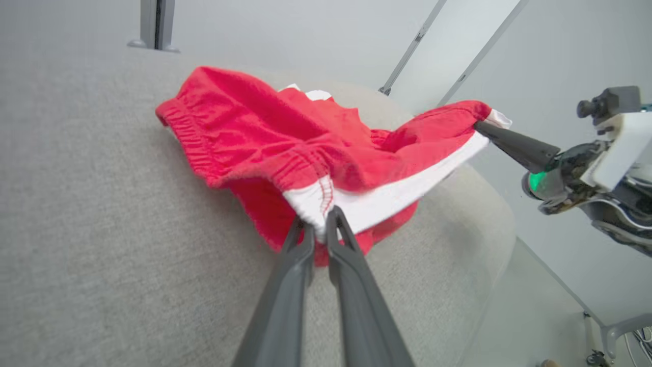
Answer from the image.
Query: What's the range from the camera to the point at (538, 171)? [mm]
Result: About 249 millimetres.
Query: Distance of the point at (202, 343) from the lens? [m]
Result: 0.129 metres.
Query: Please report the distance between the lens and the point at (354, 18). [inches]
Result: Estimated at 33.9 inches.
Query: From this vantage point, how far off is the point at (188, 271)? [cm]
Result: About 14.6 centimetres from the camera.
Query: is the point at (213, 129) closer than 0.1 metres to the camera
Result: no
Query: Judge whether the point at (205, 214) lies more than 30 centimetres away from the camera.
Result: no
